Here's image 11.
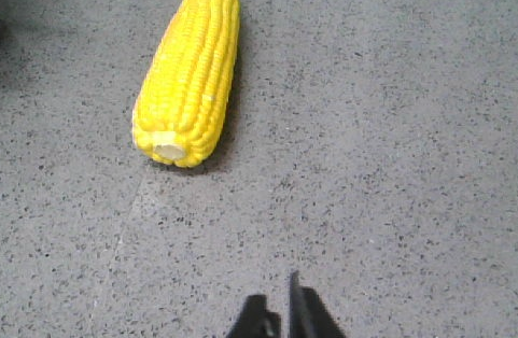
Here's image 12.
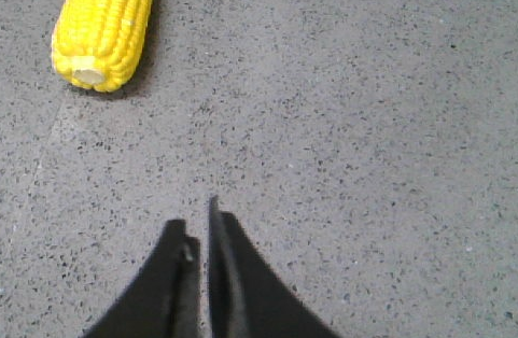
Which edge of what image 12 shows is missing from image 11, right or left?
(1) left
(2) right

2

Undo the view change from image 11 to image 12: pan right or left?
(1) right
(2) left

2

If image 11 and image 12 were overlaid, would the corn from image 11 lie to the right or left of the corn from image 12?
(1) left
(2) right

2

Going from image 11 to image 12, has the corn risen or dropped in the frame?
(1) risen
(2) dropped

1

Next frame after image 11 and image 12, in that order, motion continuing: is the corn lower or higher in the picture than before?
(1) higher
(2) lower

1

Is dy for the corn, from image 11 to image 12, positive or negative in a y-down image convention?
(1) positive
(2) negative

2

